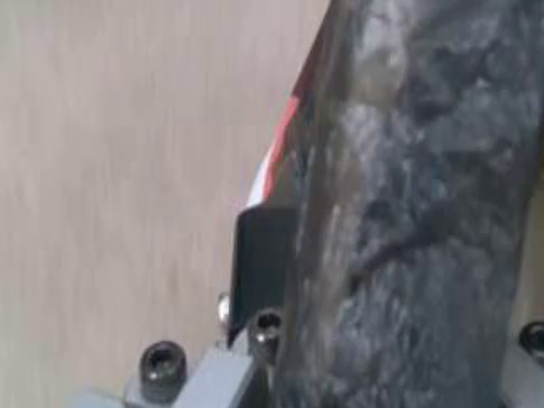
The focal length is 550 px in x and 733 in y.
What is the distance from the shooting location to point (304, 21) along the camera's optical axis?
21.13 inches

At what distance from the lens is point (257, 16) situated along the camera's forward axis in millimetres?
526

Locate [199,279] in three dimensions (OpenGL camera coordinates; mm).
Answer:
(-54, -43, -413)

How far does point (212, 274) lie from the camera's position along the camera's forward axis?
41.4cm

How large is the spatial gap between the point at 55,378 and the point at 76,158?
0.432 ft

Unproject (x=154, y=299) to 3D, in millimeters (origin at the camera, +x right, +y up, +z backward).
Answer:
(-85, -53, -401)

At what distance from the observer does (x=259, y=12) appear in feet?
1.733

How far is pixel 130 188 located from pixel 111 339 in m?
0.093

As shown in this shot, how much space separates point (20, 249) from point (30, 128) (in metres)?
0.081

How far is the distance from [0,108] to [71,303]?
0.144m

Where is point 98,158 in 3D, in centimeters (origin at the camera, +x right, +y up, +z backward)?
(-13.9, 2.7, -43.7)

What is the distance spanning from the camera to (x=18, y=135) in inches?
17.04

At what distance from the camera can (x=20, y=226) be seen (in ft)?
1.328

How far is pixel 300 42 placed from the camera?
52.5 cm

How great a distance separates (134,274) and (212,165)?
9.4 centimetres

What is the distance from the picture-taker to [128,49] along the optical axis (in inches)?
19.04

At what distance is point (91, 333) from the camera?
0.385 metres
